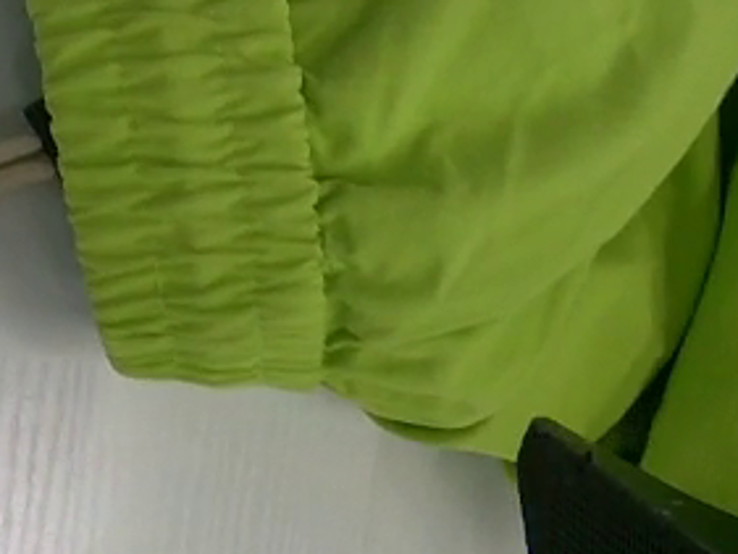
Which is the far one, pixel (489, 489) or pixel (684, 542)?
Pixel (489, 489).
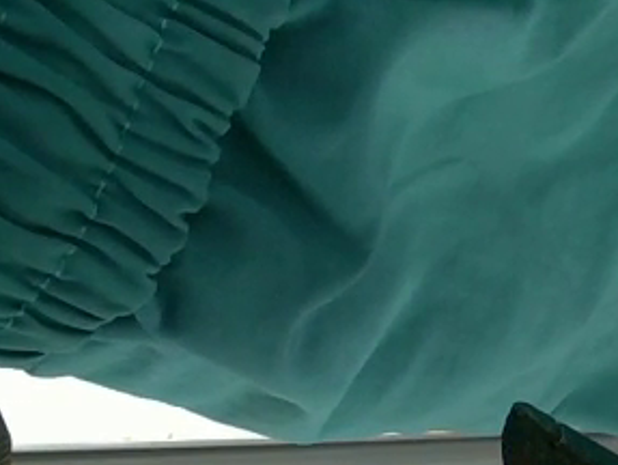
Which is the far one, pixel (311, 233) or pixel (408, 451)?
Pixel (408, 451).
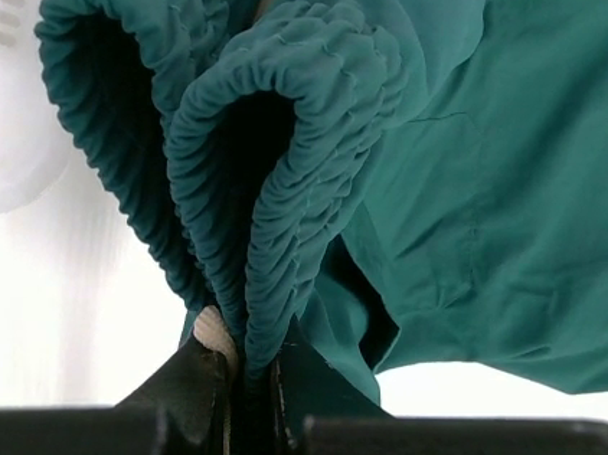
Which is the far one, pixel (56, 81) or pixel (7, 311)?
Pixel (7, 311).
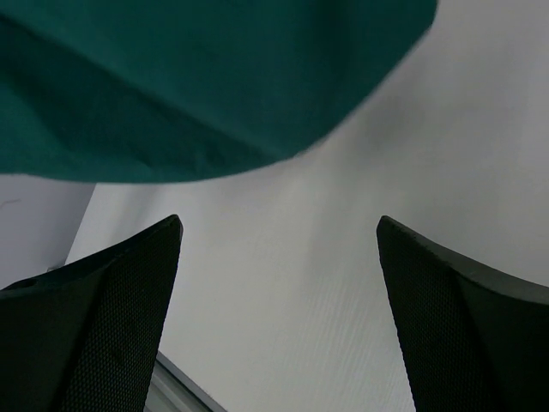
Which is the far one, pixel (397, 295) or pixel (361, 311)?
Pixel (361, 311).
